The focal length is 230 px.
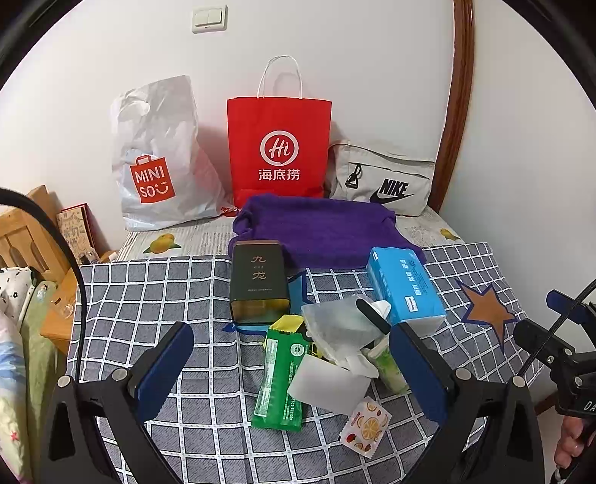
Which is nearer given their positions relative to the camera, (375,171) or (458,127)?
(375,171)

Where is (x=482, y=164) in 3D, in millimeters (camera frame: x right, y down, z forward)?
(625, -276, 578)

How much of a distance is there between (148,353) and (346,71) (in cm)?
72.7

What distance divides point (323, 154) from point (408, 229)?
29.5 cm

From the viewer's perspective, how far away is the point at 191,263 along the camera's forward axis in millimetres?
382

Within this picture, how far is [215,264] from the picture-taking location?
15.26 inches

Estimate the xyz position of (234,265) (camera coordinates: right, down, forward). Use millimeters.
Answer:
(-92, 34, 328)

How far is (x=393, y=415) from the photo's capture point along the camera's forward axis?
217 mm

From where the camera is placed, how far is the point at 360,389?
0.694 ft

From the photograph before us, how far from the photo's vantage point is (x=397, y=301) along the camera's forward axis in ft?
1.002

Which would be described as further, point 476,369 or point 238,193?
point 238,193

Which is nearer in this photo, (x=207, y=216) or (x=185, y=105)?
(x=185, y=105)

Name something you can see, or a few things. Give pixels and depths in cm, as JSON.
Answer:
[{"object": "long green sachet", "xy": [282, 373], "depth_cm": 24.2}]

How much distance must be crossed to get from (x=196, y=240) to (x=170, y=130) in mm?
236

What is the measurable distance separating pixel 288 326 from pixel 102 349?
0.291 metres

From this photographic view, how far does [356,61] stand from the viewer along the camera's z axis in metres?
0.506

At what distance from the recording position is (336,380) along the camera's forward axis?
21.0cm

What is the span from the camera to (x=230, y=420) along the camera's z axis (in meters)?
0.202
